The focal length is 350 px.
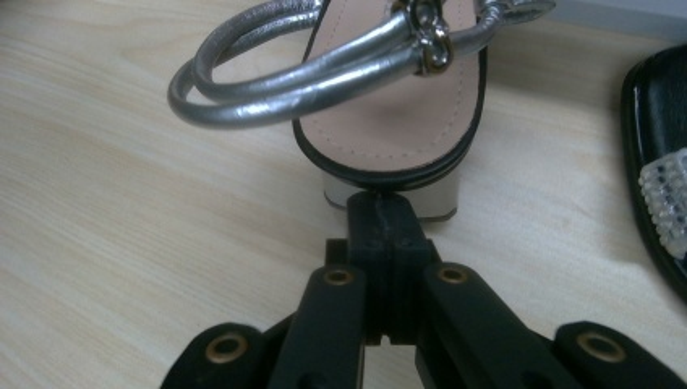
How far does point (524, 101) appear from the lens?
0.15 m

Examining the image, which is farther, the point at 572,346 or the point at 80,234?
the point at 80,234

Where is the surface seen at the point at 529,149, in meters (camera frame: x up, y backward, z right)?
(0.018, -0.144, 0.076)

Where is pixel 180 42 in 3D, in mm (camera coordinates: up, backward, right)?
(84, -195, -90)

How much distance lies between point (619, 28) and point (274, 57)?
0.15 metres

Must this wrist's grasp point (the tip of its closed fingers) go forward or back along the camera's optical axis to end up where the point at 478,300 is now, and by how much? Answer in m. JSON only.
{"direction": "back", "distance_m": 0.049}

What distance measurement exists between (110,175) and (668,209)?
0.24m

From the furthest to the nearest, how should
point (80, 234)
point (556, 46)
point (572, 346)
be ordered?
point (80, 234), point (556, 46), point (572, 346)

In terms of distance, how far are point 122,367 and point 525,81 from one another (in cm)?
21.7

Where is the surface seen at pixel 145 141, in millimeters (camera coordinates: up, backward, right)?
(27, -184, -104)

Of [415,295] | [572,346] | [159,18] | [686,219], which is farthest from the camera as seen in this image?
[159,18]

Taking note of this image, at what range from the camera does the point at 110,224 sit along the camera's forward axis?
0.18 metres

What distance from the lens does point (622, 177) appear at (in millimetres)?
134

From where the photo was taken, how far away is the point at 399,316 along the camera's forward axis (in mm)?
77

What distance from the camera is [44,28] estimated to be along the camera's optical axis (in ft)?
0.72

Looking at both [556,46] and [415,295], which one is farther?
[556,46]

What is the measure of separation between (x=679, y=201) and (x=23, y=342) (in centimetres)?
27.8

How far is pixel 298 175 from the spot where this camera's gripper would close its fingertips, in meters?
0.06

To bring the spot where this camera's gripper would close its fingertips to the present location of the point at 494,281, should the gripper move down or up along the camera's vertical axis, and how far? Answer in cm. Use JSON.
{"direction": "down", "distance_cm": 2.7}

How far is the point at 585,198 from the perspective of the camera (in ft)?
0.44

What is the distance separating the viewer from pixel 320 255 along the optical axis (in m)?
0.15

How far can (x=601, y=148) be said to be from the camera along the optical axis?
138mm

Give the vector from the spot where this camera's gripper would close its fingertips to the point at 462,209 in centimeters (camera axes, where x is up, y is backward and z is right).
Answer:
(0.0, -3.1, 4.0)

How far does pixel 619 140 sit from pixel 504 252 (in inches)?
2.51

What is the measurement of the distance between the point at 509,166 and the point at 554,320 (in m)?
0.06

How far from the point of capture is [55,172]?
7.51 inches

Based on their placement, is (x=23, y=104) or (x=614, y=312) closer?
(x=614, y=312)
